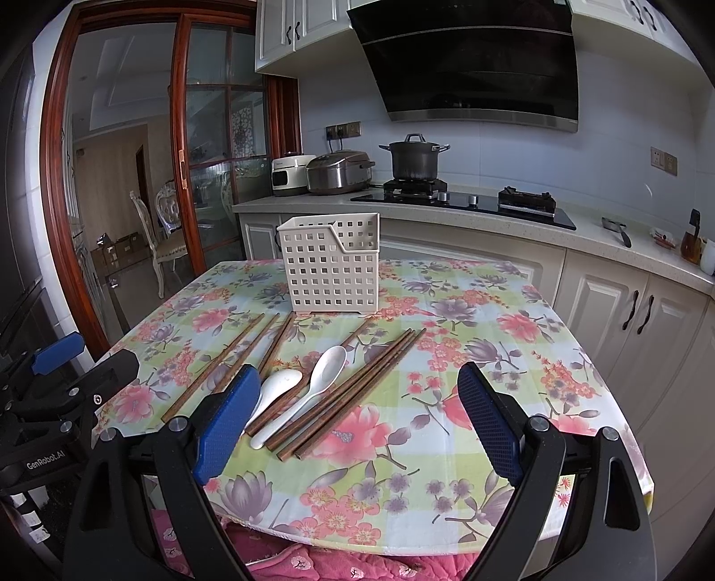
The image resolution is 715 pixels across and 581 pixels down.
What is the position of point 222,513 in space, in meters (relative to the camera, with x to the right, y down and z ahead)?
(-0.118, 0.189, 0.159)

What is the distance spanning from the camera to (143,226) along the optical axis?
75.36 inches

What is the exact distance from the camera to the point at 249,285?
0.575 m

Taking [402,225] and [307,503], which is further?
[402,225]

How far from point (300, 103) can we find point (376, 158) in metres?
0.739

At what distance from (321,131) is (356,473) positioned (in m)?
1.807

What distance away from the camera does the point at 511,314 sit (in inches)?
16.54

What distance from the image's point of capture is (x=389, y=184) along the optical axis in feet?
3.462

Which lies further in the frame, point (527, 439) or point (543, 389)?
point (543, 389)

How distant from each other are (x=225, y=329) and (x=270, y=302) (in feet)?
0.353

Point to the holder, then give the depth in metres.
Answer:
[333, 264], 0.408 metres

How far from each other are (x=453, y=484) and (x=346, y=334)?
0.847 feet

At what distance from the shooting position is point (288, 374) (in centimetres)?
31.0

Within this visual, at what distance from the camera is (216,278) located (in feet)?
2.066

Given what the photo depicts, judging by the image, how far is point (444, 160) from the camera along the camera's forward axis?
1214mm

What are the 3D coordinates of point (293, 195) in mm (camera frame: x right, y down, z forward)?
(-361, -545, 1410)

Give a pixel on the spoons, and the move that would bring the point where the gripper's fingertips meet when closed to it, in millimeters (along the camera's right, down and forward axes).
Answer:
(320,373), offset (-47, 55, 182)

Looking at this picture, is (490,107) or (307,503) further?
(490,107)

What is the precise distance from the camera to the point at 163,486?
4.2cm
